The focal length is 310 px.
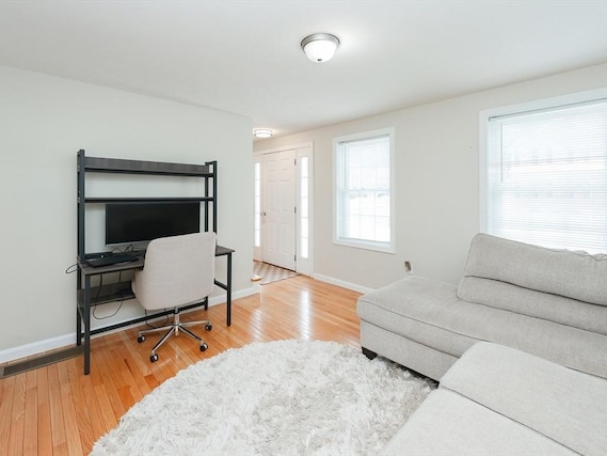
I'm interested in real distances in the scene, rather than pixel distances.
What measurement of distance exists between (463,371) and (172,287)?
6.78 ft

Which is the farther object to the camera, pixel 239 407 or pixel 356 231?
pixel 356 231

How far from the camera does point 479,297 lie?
7.58ft

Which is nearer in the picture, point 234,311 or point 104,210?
point 104,210

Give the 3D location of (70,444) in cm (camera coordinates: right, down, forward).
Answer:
(-122, 113, 159)

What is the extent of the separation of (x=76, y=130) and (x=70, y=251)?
1051 millimetres

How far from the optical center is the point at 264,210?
5846mm

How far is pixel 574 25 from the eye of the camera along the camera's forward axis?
200 cm

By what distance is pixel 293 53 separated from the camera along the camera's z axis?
226 centimetres

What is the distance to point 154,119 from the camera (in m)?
3.12

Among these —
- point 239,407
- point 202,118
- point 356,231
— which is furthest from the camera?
point 356,231

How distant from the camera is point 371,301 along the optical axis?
7.94ft

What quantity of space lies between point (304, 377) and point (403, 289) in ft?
3.32

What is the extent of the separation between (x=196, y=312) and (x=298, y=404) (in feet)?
6.38

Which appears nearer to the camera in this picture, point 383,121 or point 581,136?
point 581,136

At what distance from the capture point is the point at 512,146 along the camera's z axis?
3.06 m

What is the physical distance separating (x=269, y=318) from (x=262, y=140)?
3.54m

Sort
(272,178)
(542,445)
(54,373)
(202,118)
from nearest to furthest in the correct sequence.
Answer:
(542,445) < (54,373) < (202,118) < (272,178)

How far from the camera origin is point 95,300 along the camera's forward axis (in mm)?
2394

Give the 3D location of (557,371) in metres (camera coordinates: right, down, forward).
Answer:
(1.15, 0.65, 1.49)

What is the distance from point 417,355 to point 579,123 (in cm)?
237

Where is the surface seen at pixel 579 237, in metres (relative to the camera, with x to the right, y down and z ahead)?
(2.33, 0.08, 2.77)

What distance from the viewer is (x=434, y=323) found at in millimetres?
2084
